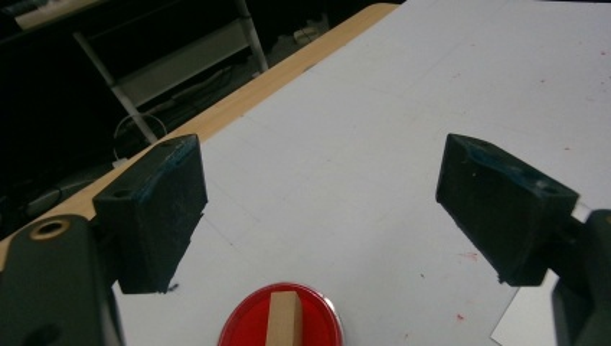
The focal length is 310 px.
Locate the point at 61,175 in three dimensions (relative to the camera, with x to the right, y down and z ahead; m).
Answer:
(-1.092, 0.008, 1.385)

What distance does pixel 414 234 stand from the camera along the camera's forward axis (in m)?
0.23

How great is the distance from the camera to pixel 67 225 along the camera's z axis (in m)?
0.07

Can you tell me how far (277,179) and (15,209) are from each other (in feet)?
5.23

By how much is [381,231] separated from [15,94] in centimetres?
152.9

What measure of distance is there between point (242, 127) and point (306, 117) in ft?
0.26

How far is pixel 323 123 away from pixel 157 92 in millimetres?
1440

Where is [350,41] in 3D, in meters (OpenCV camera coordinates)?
(0.069, -0.202, 0.476)

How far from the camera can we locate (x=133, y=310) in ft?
0.77

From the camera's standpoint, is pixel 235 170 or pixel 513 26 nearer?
pixel 235 170

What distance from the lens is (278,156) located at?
1.066 ft

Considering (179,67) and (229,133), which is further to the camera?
(179,67)

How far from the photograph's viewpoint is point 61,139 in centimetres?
132.6

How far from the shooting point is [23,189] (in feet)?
4.32

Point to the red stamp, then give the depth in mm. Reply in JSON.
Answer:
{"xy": [281, 319], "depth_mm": 170}

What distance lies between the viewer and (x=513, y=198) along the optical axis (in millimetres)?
72

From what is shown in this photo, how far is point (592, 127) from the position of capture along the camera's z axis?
0.856 ft

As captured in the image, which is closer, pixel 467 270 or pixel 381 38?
pixel 467 270
